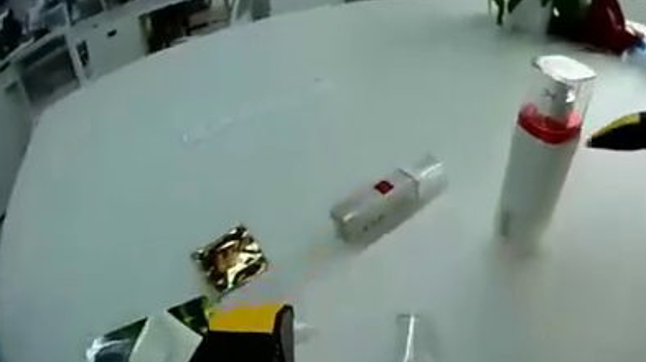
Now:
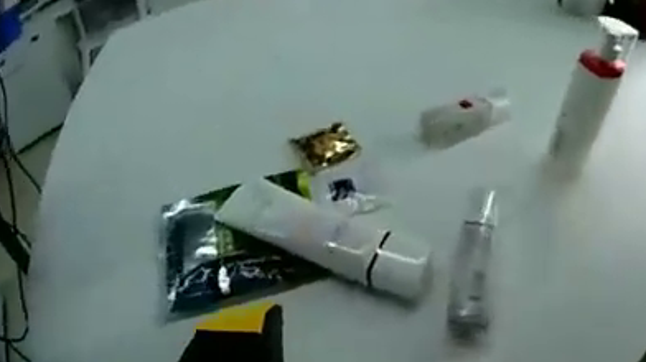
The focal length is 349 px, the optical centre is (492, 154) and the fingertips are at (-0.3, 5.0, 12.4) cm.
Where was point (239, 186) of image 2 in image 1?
[147, 321]
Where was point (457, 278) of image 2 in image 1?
out of view
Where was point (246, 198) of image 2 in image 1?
[153, 340]
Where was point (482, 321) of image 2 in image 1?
out of view
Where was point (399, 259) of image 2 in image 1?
out of view
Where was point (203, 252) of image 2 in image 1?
out of view
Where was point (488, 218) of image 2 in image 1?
[417, 361]
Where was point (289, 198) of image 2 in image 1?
[191, 340]
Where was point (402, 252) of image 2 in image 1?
out of view
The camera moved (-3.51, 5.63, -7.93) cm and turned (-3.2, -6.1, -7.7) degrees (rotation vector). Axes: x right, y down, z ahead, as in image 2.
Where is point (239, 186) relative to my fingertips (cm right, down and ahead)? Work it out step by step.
Same point in image 1: (147, 321)
Lens distortion: too large to triangulate
Estimated depth ≈ 25.2 cm
Right of the camera ≈ -22.7 cm
Down from the camera ≈ 2.9 cm
Offset = (right, down, depth) − fingertips = (-22.7, 2.9, 25.2) − (-0.3, 5.0, 12.4) = (-22.4, -2.1, 12.8) cm
Between the fingers? no
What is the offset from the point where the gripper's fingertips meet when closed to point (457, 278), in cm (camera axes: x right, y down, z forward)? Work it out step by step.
Same point in image 1: out of view, so can't triangulate
Estimated depth ≈ 22.8 cm
Right of the camera ≈ -2.4 cm
Down from the camera ≈ 8.6 cm
Offset = (right, down, depth) − fingertips = (-2.4, 8.6, 22.8) − (-0.3, 5.0, 12.4) = (-2.1, 3.6, 10.4) cm
Between the fingers? no
